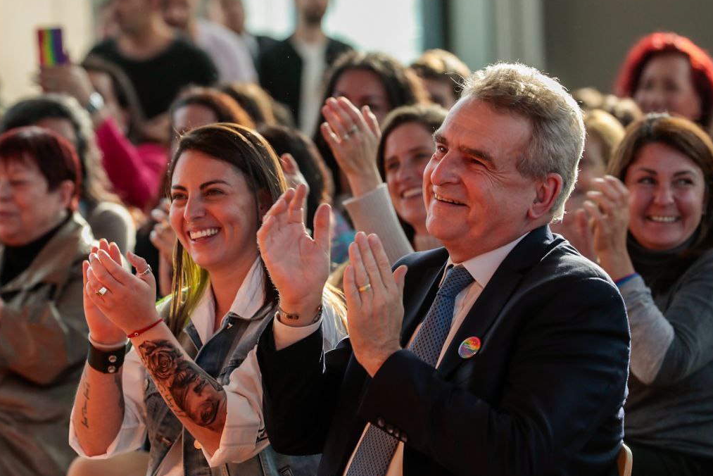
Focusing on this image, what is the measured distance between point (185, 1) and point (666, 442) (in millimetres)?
8530

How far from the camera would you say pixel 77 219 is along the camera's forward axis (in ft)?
22.4

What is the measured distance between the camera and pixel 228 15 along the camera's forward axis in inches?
566

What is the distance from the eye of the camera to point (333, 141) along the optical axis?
572cm

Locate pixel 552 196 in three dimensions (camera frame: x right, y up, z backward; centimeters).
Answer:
(32, 7, -388)

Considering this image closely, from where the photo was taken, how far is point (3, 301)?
660 cm

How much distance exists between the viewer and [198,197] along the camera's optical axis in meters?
4.69

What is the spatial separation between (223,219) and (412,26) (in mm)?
12925

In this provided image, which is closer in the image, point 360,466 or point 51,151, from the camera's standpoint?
point 360,466

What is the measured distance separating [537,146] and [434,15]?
533 inches

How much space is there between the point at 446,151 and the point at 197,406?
74 cm

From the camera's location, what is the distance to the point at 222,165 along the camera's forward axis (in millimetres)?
4699

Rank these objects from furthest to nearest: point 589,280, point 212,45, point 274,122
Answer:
1. point 212,45
2. point 274,122
3. point 589,280

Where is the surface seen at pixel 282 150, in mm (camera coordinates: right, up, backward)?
(-194, 230, -6251)

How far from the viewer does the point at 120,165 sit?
904cm

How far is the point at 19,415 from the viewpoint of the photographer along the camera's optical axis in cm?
654

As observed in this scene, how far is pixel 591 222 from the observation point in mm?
5434

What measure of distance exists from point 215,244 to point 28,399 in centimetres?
199

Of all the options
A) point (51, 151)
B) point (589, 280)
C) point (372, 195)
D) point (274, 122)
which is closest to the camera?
point (589, 280)

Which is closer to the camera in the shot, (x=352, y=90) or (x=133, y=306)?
(x=133, y=306)

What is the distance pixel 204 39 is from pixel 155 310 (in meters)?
9.04

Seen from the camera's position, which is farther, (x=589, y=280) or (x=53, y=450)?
(x=53, y=450)

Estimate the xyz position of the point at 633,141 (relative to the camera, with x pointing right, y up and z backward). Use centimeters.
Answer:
(69, 24, -593)
